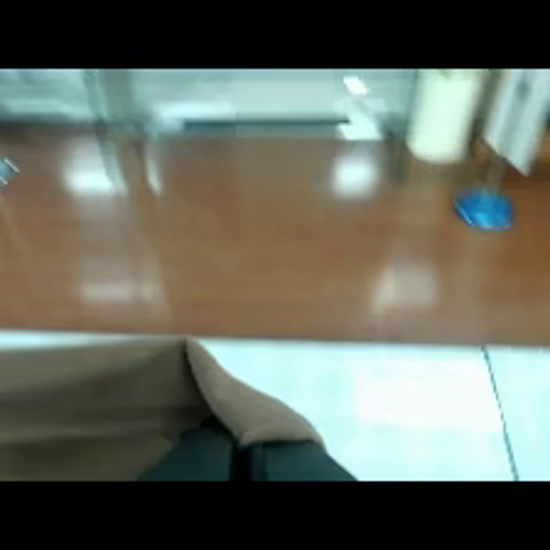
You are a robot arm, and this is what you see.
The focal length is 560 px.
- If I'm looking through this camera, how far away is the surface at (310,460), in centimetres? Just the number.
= 14.2
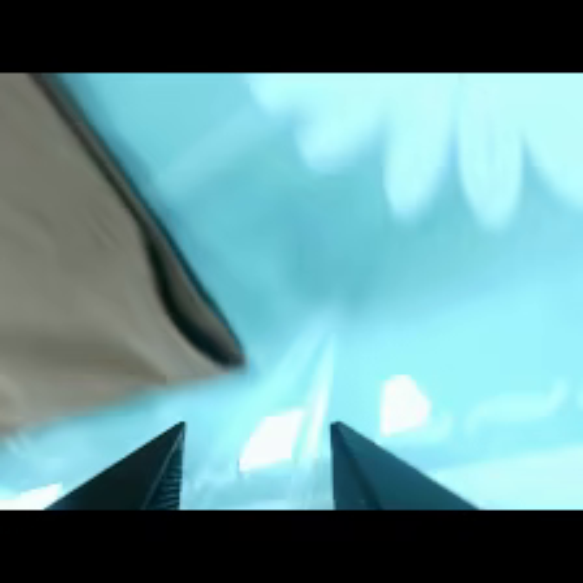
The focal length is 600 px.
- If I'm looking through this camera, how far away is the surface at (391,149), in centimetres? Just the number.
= 15.9
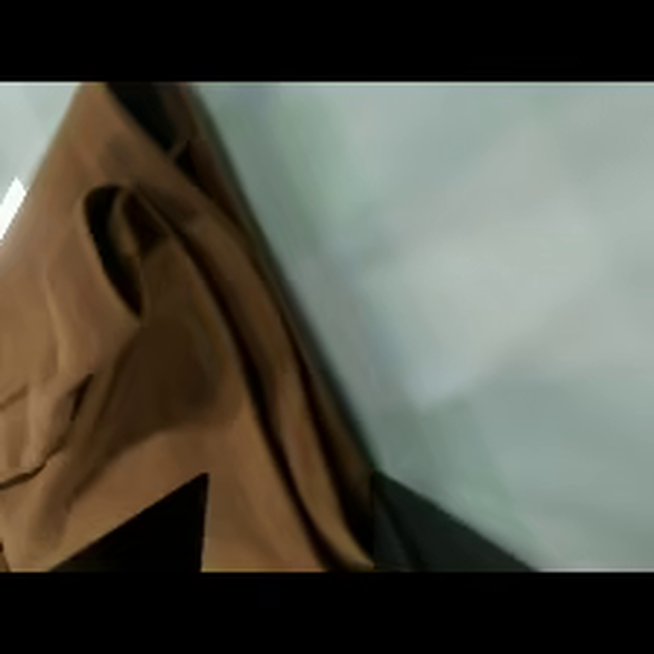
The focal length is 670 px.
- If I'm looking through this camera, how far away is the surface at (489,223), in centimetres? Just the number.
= 13.7
